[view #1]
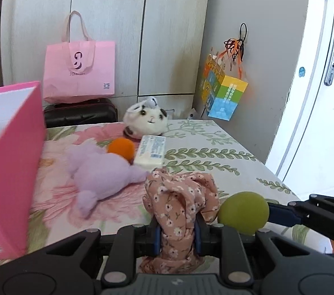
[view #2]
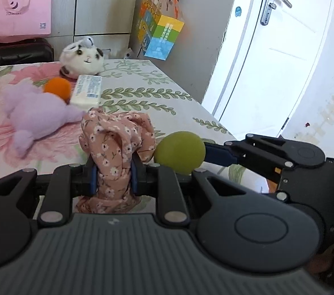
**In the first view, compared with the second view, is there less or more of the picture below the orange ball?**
less

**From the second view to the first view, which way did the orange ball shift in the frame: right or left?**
right

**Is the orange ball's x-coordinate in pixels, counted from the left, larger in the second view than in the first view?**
no

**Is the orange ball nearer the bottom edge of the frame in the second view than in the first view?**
no

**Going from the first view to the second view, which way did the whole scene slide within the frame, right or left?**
left

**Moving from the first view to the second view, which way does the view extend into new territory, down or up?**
down

